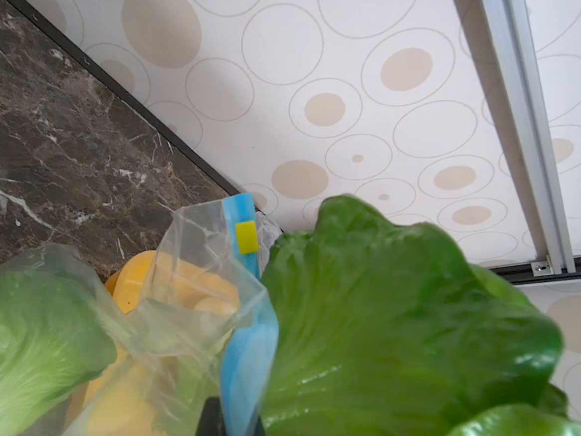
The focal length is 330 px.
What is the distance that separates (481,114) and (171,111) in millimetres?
446

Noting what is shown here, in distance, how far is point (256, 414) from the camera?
0.262 feet

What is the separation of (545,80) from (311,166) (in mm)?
308

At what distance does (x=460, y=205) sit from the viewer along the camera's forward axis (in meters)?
0.668

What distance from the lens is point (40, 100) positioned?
347 mm

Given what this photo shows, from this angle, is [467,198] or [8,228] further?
[467,198]

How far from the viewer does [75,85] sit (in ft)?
1.281

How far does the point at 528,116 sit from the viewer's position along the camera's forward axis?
47.1 centimetres

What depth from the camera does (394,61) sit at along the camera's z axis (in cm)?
45.5

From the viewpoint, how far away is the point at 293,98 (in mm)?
503

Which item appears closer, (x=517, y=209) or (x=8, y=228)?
(x=8, y=228)

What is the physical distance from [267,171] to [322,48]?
239 millimetres

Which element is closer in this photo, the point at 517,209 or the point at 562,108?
the point at 562,108

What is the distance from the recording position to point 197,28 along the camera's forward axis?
419 mm

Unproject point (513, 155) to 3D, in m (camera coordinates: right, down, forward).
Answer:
(0.315, -0.085, 0.564)

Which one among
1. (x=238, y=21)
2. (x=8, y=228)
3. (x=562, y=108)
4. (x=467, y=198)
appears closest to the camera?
(x=8, y=228)

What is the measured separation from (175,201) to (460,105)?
414 mm

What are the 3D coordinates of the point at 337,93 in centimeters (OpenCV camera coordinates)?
(6.0, -16.3, 49.5)

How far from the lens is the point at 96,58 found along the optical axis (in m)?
0.442

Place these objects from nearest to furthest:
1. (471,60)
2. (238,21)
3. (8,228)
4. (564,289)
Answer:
(8,228), (238,21), (471,60), (564,289)

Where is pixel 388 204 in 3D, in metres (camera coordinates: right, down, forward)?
(0.175, -0.023, 0.684)

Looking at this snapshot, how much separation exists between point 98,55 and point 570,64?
58.5cm

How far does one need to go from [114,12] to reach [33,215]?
0.866 feet
